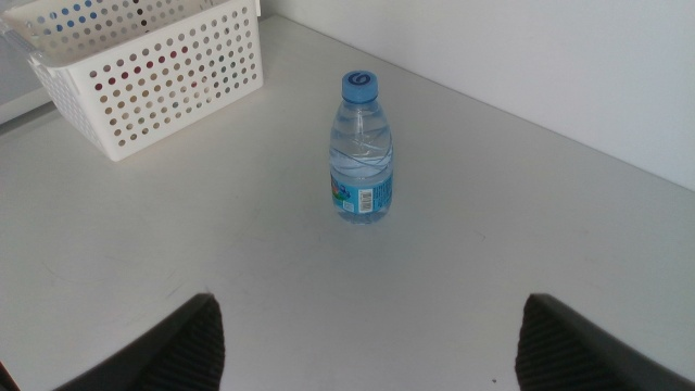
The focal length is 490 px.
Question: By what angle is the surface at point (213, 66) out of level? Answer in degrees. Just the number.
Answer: 83

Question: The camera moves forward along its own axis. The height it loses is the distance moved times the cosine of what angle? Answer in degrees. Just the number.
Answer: 44

